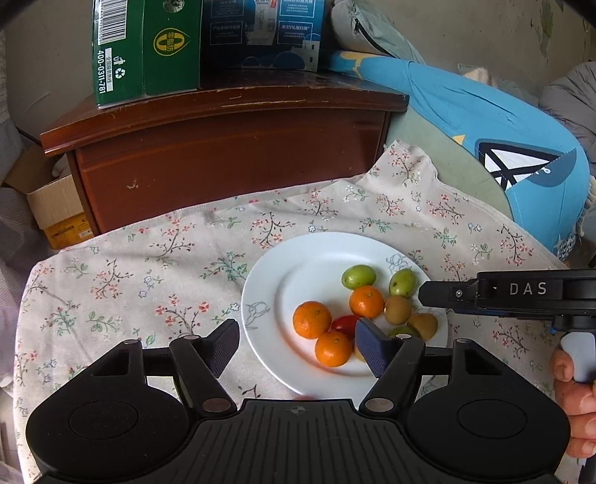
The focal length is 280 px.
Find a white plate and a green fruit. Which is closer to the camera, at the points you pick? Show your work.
White plate: at (305, 267), depth ≈ 29.5 cm
Green fruit: at (361, 274), depth ≈ 26.6 cm
Comparison: 26.6 < 29.5
Closer: green fruit
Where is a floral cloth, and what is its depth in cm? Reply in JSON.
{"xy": [158, 279], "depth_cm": 26.6}
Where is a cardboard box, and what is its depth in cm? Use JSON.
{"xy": [145, 43], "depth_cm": 17.3}
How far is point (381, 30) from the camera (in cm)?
36.2
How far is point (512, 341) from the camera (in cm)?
23.9
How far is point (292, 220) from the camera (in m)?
0.342
